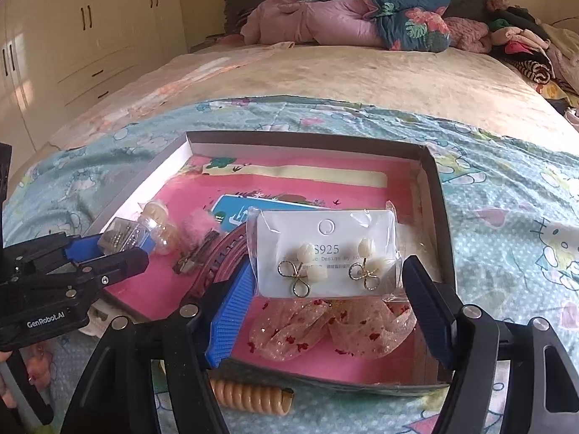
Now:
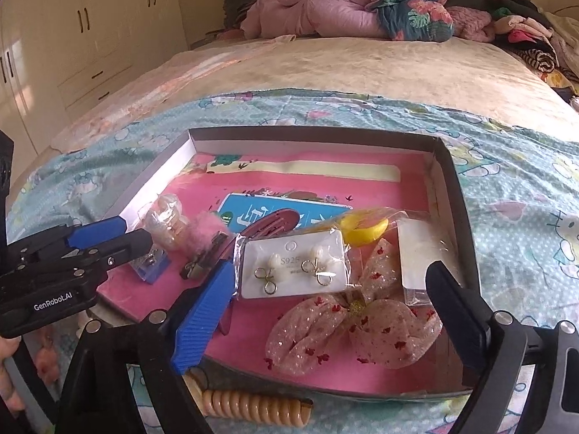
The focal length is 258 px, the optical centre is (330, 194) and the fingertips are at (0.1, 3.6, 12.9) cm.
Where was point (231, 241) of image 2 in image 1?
[223, 239]
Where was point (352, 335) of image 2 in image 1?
[331, 326]
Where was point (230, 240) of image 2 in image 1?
[222, 237]
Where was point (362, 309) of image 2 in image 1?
[342, 304]
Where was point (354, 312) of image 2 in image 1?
[335, 306]
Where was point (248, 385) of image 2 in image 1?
[233, 374]
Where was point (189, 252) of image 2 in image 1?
[183, 247]
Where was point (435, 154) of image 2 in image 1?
[421, 162]
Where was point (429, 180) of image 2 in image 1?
[414, 186]
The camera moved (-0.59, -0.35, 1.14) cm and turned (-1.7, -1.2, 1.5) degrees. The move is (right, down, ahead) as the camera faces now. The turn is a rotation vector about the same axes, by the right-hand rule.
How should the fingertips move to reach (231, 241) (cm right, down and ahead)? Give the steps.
Same point in image 1: (223, 239)
Lens distortion: small
With the camera's turn undone = (223, 239) rotated by (1.7, 1.2, -1.5) degrees = (231, 233)
Disparity in y = 233 - 241 = -8 px, too small to triangulate
Estimated depth ~ 15.7 cm
Right of the camera ~ -6.4 cm
Down from the camera ~ 3.1 cm
From the fingertips = (right, down, depth) - fingertips = (-6.4, 3.1, 15.7) - (0.1, 3.6, 12.9) = (-6.5, -0.5, 2.8) cm
Would closing now pinch that exact spot? no
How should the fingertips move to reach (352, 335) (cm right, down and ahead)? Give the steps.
Same point in image 1: (331, 326)
Lens distortion: too large to triangulate
Estimated depth ~ 11.4 cm
Right of the camera ~ 1.1 cm
Down from the camera ~ 7.0 cm
From the fingertips = (right, down, depth) - fingertips = (1.1, 7.0, 11.4) - (0.1, 3.6, 12.9) = (1.0, 3.4, -1.5) cm
Would closing now pinch that exact spot? no
